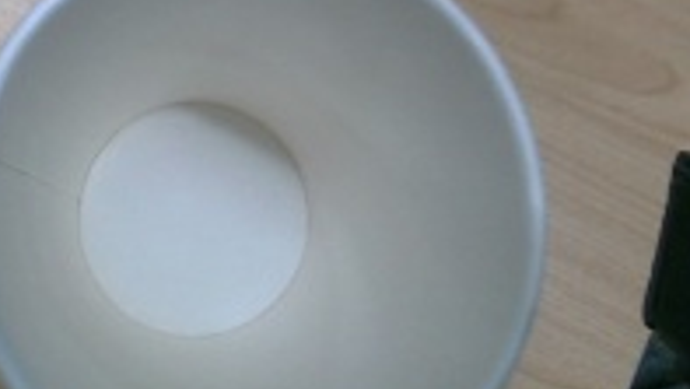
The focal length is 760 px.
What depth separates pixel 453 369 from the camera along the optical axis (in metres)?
0.120

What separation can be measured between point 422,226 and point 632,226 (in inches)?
4.50

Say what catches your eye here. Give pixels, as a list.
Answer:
- empty cup (211,61)

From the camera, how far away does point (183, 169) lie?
0.613 feet

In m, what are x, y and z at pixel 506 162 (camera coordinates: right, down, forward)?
(0.024, -0.005, 0.121)

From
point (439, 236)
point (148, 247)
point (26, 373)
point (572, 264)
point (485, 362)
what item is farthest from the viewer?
point (572, 264)

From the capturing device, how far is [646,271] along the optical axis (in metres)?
0.234

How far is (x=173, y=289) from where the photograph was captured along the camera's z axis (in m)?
0.184

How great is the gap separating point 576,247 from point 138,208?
0.123 meters

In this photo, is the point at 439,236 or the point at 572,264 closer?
the point at 439,236

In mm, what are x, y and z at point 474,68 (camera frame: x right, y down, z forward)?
(20, -20, 121)

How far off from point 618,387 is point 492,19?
108 millimetres

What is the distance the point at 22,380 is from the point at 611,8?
0.659 feet

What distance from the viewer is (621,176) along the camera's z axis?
23.3cm

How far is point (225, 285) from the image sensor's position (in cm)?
18.8

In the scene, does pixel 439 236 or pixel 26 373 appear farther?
pixel 439 236

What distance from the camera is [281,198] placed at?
0.629ft

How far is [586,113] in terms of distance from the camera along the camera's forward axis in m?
0.231
